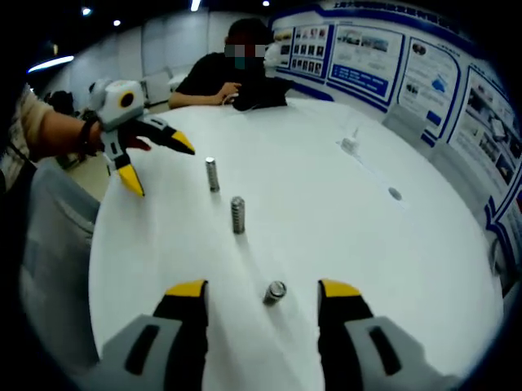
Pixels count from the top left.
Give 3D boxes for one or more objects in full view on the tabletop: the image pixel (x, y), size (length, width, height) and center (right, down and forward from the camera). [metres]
silver metal bolt: [276, 290], [0.013, 0.013, 0.057], [0.010, 0.092, 0.137] m
silver metal bolt: [237, 204], [0.013, 0.010, 0.057], [-0.027, 0.026, 0.199] m

